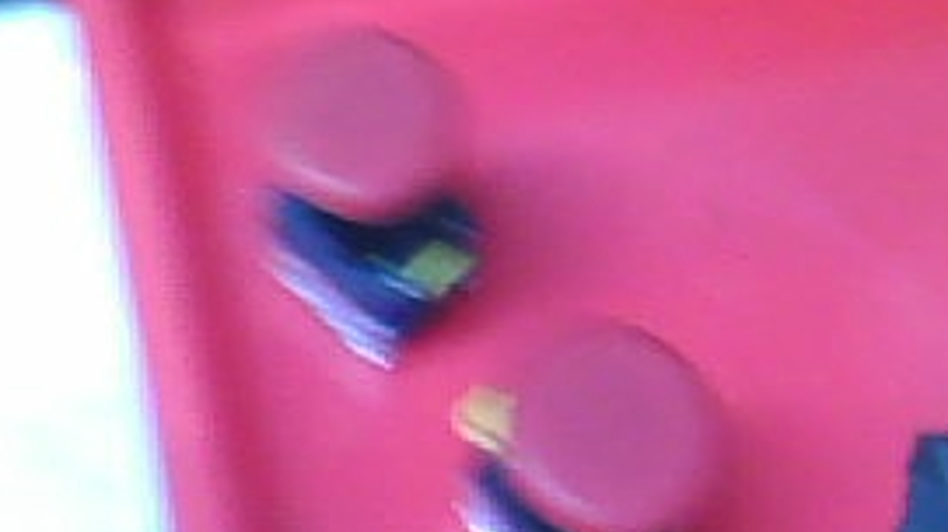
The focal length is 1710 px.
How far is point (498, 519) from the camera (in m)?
0.339
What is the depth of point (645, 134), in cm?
41.1
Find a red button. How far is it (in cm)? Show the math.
Location: (365, 117)
Endpoints: (275, 81), (453, 170)
Size in pixels = sqrt((453 - 275)^2 + (170 - 81)^2) = 199 px
True size: about 3.8 cm
Distance from the camera = focal length * true size / size in pixels = 1710 * 3.8 / 199 = 32.7 cm
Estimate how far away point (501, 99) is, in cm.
41.6
